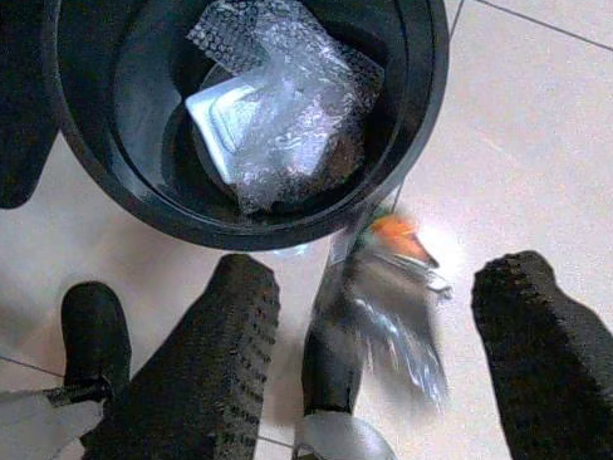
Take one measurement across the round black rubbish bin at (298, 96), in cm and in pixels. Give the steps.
Real size ~ 24.1 cm
Endpoints: (50, 96), (442, 96)
Apparent size = 442 - 50 = 392 px
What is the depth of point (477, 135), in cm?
57.9
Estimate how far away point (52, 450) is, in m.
0.398
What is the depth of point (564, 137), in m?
0.583
